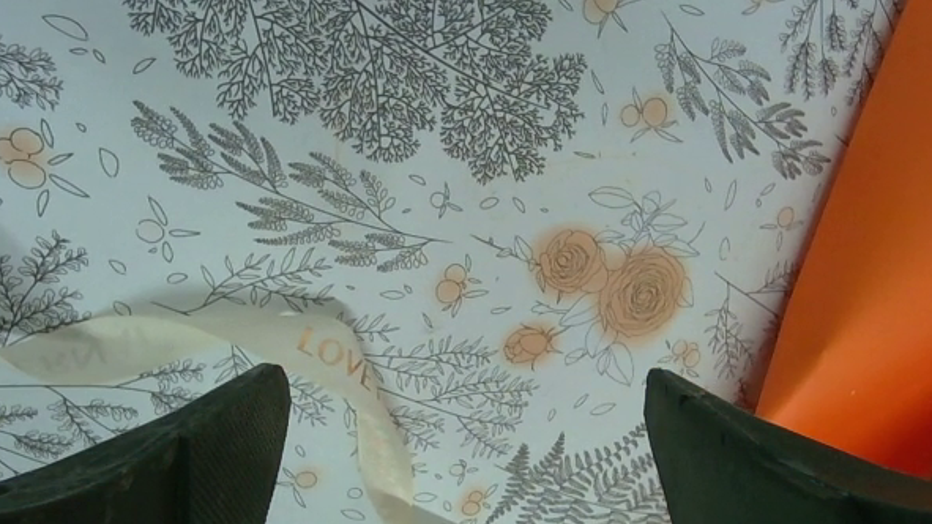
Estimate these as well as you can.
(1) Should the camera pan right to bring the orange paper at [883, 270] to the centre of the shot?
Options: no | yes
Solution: yes
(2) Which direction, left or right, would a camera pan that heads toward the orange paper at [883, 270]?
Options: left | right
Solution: right
